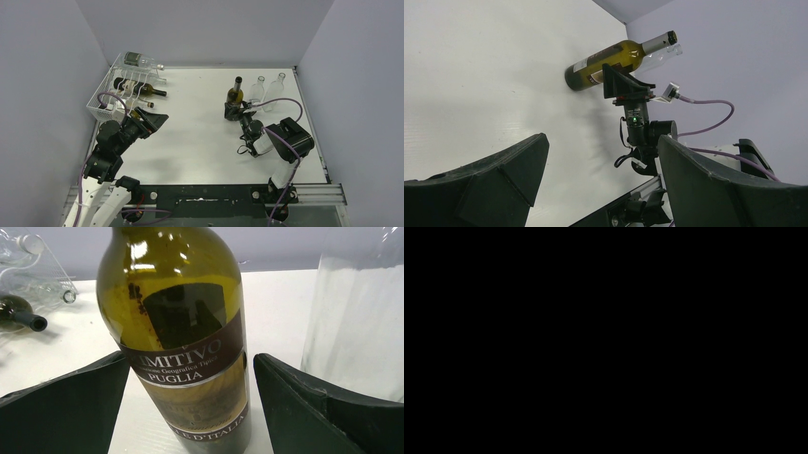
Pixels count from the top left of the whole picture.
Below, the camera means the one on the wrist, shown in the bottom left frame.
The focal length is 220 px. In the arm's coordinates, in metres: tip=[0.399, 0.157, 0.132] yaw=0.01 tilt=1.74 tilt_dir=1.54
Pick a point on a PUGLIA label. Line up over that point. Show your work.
PUGLIA label: at (184, 358)
Where the gripper would land: (215, 439)
Error right in the picture ≈ 0.005 m (as if seen from straight overhead; perspective puts the point's pixel left of the landing spot)
Error up in the picture ≈ -0.032 m (as if seen from straight overhead; perspective puts the point's pixel above the landing spot)
Picture right, in the arm's axes = (cos(yaw), sin(yaw)) = (cos(0.01), sin(0.01)) = (1.000, 0.010)
Picture up, in the arm's axes = (-sin(yaw), cos(yaw)) = (-0.010, 1.000)
Move = error right * picture right + error up * picture up = 0.005 * (1.000, 0.010) + (-0.032) * (-0.010, 1.000) = (0.005, -0.032) m
New position = tip + move = (0.399, 0.157) + (0.005, -0.032) = (0.404, 0.125) m
Length of the move = sqrt(0.005^2 + (-0.032)^2) = 0.032 m
Already lined up (within 0.02 m)? 0.032 >= 0.02, so no
